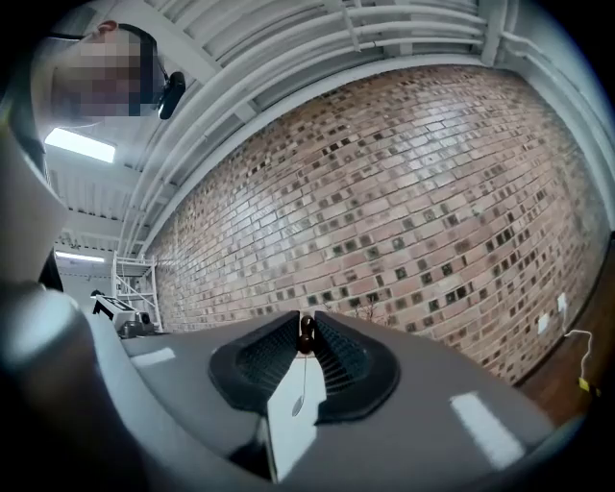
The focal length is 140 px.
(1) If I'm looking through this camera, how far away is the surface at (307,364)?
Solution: 55.9 cm
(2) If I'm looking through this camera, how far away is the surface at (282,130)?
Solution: 90.1 cm
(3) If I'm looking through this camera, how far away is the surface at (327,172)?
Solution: 71.9 cm
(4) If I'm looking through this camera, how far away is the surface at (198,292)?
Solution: 100.3 cm
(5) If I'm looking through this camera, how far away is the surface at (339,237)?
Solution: 65.1 cm
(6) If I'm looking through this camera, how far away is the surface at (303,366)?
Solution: 55.0 cm
